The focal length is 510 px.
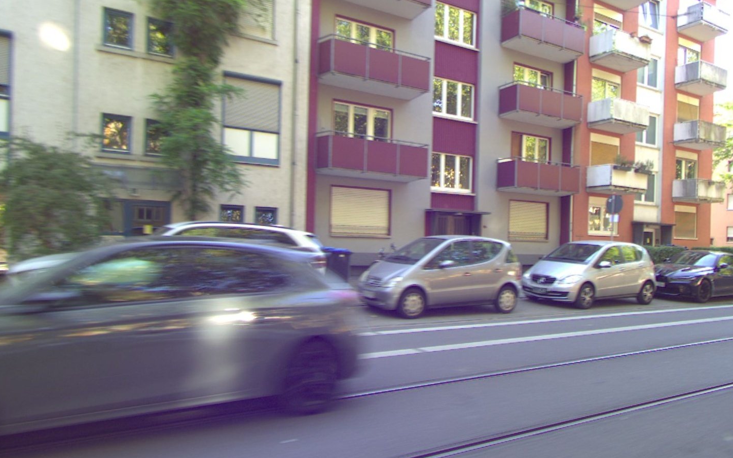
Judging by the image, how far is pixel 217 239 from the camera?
417 centimetres

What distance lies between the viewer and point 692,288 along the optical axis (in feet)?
45.6

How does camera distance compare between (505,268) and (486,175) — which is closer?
(505,268)

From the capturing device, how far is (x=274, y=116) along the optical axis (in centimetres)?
1536

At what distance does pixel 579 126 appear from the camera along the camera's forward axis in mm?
21859

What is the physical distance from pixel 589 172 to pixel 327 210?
12.1 metres

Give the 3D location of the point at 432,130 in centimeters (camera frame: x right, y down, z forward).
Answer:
(249, -353, 1895)

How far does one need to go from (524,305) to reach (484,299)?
3.20ft

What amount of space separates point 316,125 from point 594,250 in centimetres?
915

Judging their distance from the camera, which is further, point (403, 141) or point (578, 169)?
point (578, 169)

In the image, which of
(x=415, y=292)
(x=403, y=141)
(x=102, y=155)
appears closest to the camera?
(x=415, y=292)

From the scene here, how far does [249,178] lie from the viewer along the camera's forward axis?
1498 cm

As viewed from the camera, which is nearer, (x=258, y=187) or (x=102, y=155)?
(x=102, y=155)

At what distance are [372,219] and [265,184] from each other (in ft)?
13.5

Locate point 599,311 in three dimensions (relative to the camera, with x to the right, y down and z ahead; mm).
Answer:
(4955, 1684, 10522)

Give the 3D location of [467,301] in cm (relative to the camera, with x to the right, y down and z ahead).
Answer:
(230, 159, 1137)

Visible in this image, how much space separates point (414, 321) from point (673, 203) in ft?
74.1

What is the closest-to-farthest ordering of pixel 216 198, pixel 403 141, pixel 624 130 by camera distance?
pixel 216 198, pixel 403 141, pixel 624 130

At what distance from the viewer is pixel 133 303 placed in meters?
3.64

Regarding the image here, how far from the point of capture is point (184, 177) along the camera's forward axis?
1413 cm

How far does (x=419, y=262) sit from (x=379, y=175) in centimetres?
810

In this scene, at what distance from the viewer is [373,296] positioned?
181 inches

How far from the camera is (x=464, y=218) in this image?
19875 millimetres
